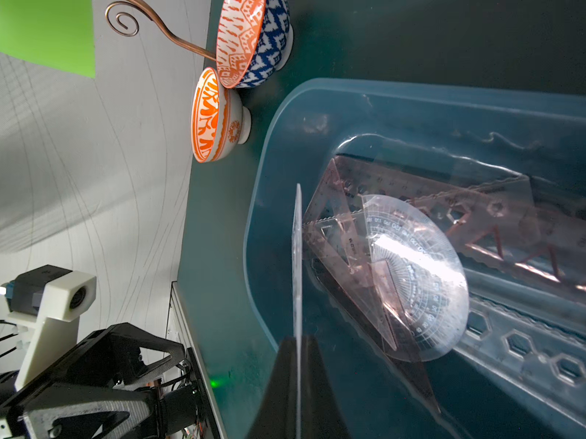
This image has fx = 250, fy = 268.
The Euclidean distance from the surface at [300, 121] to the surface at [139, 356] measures twenty-seven centimetres.
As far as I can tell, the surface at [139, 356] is twenty-six centimetres from the camera.
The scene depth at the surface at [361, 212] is eighteen centimetres.
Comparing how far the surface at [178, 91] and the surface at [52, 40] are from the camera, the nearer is the surface at [52, 40].
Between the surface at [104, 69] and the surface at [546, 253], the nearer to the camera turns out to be the surface at [546, 253].
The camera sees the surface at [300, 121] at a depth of seventeen centimetres.
